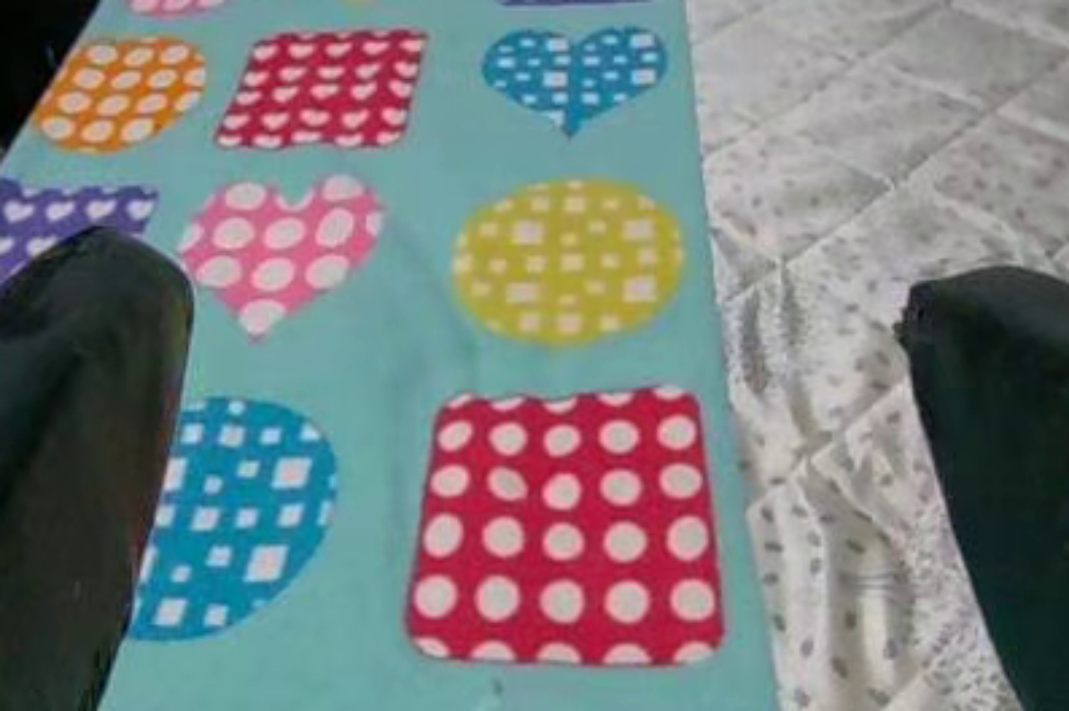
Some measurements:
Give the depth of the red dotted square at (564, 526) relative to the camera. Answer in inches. 20.0 inches
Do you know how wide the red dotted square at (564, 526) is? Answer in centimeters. 13.4 centimeters
